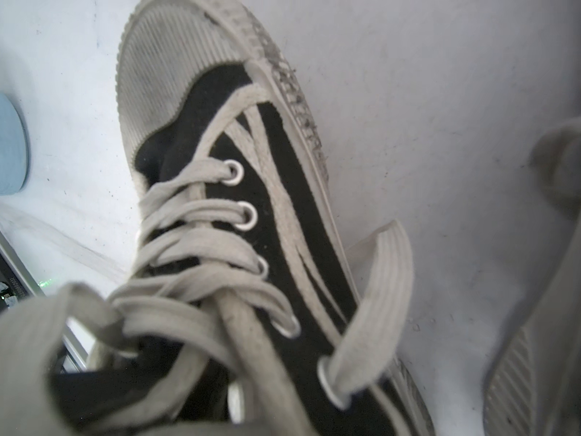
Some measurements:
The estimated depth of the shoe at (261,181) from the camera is 8.0 centimetres.
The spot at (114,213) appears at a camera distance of 18.6 centimetres.
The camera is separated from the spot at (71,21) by 17.2 centimetres.
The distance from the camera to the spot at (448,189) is 11.8 centimetres.
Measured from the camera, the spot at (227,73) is 8.1 centimetres away.
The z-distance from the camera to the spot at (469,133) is 11.3 centimetres.
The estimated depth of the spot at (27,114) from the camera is 20.8 centimetres.
